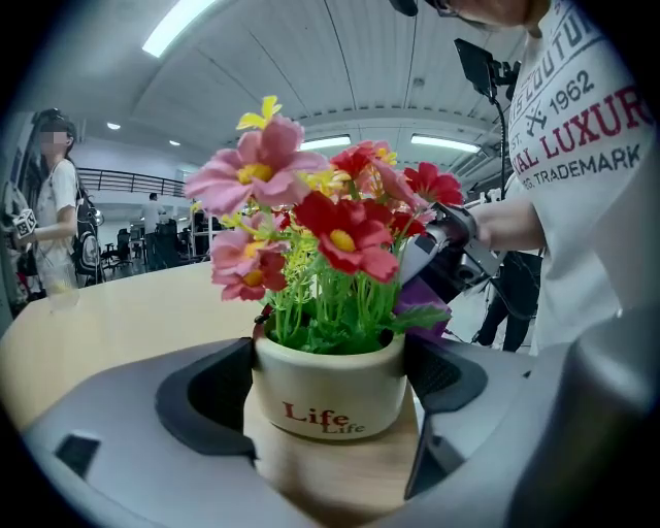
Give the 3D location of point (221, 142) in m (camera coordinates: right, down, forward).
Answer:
(-2.288, -2.506, 2.383)

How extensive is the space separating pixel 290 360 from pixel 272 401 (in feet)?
0.147

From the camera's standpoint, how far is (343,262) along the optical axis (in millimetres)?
64

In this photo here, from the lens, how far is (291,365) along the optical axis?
0.074 metres

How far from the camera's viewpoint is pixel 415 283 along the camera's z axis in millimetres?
134

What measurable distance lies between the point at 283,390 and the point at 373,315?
75 millimetres

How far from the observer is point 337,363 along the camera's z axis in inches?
2.82

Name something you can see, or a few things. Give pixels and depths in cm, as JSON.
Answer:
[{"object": "small cream flower pot", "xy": [328, 390], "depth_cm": 7.1}]

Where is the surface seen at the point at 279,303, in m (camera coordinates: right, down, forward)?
(-0.034, 0.028, 0.100)

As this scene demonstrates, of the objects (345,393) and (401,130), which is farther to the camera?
(401,130)

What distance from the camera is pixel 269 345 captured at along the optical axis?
0.083 metres

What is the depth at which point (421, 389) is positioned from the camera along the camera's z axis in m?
0.079

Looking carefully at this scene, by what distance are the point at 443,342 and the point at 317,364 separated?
0.081 meters

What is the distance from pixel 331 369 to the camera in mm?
71

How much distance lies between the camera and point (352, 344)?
3.57 inches

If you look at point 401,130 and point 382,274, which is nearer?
point 382,274

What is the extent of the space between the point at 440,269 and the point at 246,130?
3.670 m
